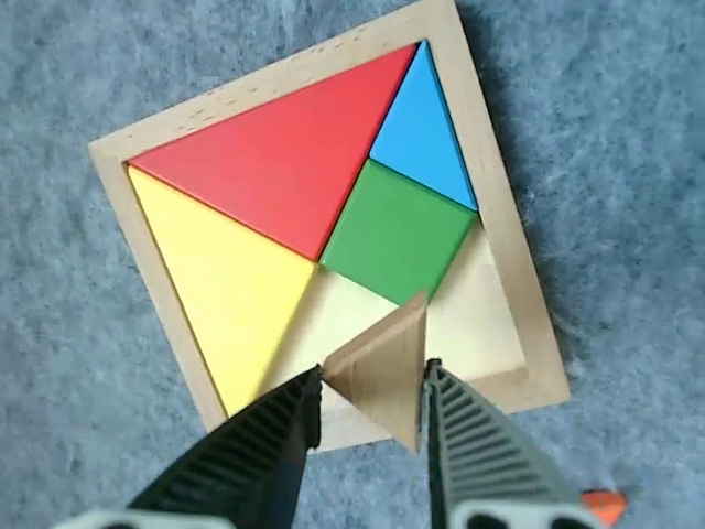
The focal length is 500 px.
the red triangle at (278, 165) distance from lens - 0.146 m
the green square aperture needed - 0.034 m
3D dist the small blue triangle at (414, 143) to the green square at (398, 236) - 0.027 m
farther from lens, the plain wooden triangle at (386, 363) or the small blue triangle at (414, 143) - The small blue triangle
the yellow triangle at (240, 283) → the red triangle at (278, 165) length - 0.041 m
